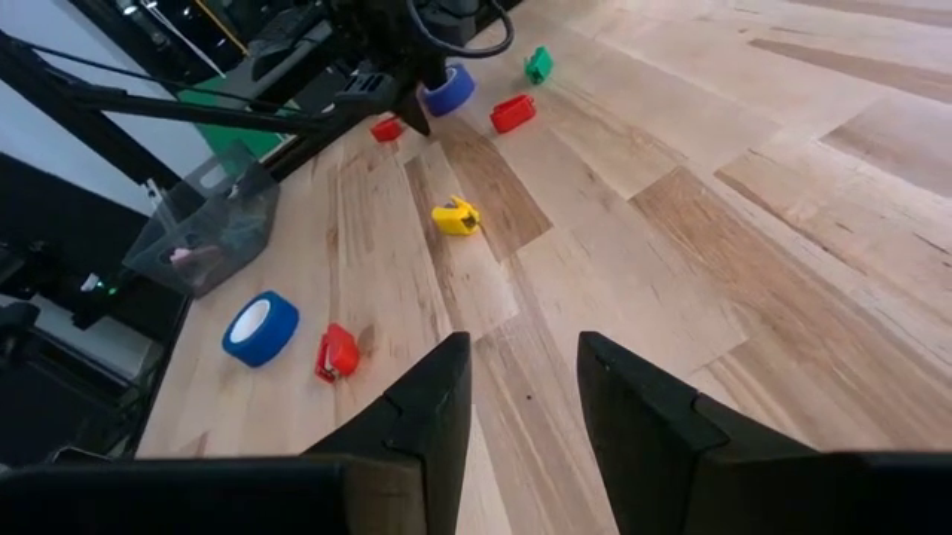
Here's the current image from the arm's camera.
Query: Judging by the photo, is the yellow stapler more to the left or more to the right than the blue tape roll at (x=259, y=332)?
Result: right
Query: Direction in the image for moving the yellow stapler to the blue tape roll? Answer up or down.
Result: down
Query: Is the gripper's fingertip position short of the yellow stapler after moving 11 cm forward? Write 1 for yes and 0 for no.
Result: 1
